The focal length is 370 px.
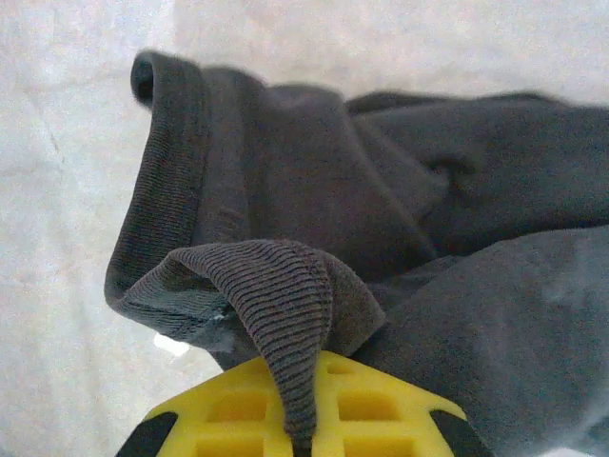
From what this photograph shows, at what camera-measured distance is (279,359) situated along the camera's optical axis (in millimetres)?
64

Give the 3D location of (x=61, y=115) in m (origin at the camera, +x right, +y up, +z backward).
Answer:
(-0.142, 0.068, -0.221)

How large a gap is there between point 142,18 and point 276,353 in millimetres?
230

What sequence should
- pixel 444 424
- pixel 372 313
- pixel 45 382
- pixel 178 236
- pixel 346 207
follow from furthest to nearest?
pixel 45 382 > pixel 346 207 > pixel 178 236 > pixel 372 313 > pixel 444 424

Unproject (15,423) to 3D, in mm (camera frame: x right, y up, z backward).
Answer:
(-177, -121, -232)

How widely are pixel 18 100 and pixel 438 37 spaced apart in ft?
0.826

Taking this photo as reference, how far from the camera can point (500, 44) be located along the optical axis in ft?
0.710

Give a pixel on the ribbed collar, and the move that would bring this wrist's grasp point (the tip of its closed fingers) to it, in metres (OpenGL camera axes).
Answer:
(286, 305), offset (-0.003, 0.021, 0.024)

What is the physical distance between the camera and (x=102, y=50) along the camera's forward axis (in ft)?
0.718

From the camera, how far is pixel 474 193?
0.208 m

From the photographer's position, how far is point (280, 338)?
0.066m

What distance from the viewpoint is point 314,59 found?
8.58 inches

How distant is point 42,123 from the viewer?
22.1 cm

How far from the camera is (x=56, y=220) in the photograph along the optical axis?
22.4 cm

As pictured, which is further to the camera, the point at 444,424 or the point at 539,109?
the point at 539,109

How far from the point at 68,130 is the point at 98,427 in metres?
0.183

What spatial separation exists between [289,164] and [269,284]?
0.433 feet

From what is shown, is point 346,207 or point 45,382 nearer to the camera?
point 346,207
